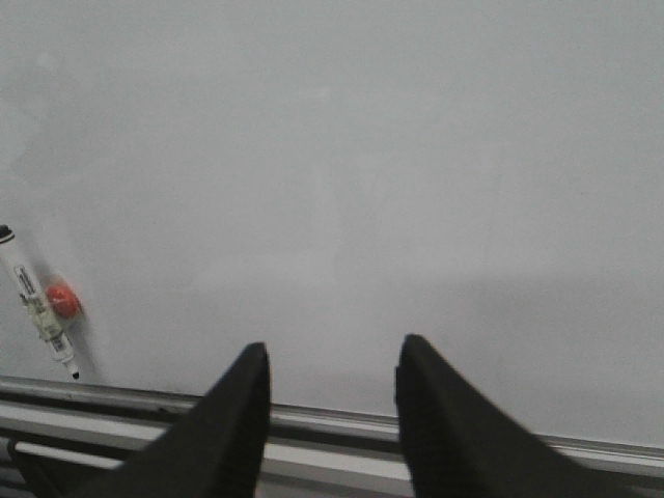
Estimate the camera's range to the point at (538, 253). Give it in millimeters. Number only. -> 249
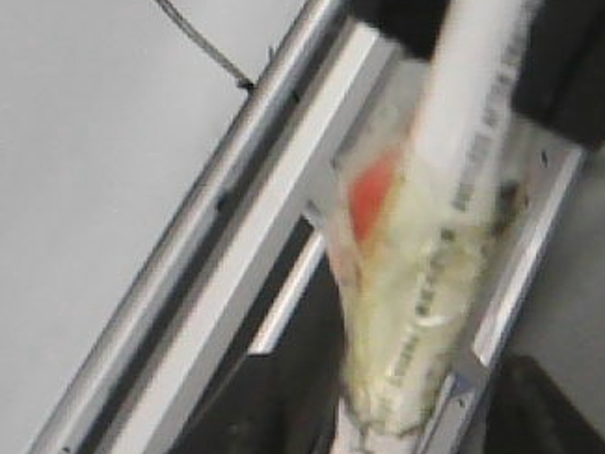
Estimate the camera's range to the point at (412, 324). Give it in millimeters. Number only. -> 119
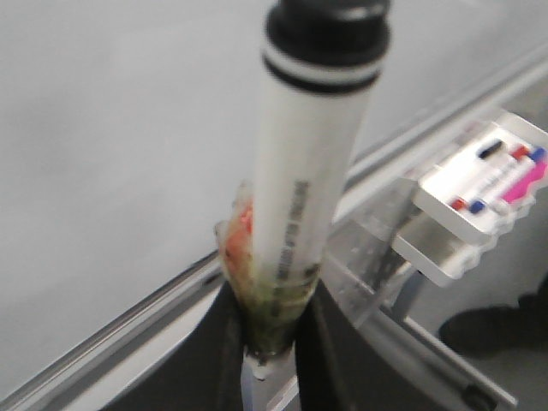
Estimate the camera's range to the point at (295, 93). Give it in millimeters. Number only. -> 51
